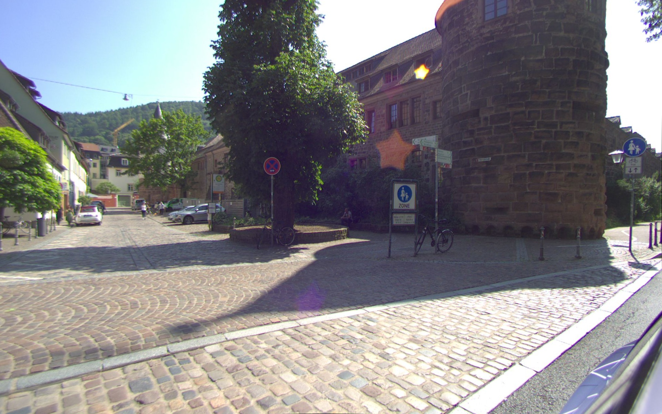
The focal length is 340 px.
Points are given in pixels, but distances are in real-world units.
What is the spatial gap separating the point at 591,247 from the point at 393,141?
14307mm

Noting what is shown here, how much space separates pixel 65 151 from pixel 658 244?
49464mm

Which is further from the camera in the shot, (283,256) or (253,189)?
(253,189)

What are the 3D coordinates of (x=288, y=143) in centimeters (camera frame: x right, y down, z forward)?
(-137, -205, 1222)

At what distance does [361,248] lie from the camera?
38.1 feet

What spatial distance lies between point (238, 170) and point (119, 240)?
21.0 ft

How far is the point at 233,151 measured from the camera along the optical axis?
13.3 metres

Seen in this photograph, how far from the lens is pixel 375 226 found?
17.7 m

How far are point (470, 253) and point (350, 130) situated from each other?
5.72 m

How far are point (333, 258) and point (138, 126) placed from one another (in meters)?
53.9

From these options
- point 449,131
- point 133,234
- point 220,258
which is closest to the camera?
point 220,258

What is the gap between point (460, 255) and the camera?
10079 millimetres

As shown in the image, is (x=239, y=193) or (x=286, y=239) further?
(x=239, y=193)

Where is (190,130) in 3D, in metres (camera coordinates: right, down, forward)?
(-21.48, -11.04, 54.13)

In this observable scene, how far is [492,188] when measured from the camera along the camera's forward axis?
15548mm

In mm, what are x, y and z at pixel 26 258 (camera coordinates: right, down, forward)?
(-7939, 1413, 9059)

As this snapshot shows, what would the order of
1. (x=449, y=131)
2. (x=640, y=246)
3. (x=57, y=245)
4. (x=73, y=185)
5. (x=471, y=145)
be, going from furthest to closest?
(x=73, y=185) → (x=449, y=131) → (x=471, y=145) → (x=57, y=245) → (x=640, y=246)

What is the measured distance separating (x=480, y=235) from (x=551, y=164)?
13.4 ft

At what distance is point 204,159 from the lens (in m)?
53.4

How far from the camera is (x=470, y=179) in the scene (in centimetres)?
1629

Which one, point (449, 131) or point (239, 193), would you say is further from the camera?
point (449, 131)

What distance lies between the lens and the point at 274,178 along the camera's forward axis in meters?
14.0

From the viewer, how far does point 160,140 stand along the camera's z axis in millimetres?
52032
